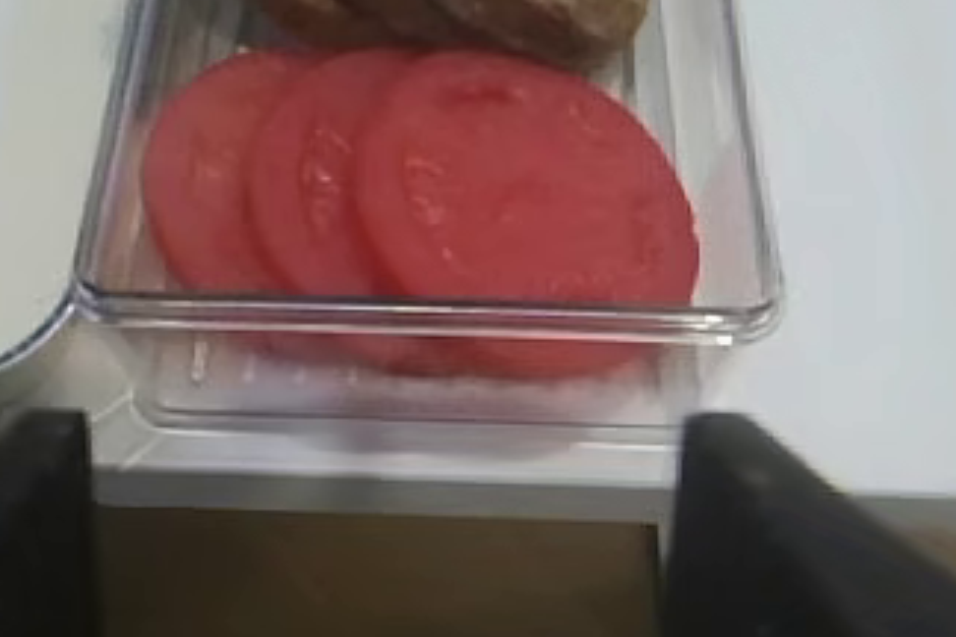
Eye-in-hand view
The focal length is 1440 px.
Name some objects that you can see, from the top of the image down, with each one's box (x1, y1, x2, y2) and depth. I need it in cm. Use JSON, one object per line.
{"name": "red tomato slice", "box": [248, 47, 434, 369], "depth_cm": 29.5}
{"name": "red tomato slice", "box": [354, 53, 699, 377], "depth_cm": 31.0}
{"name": "red tomato slice", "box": [142, 53, 307, 295], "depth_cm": 30.9}

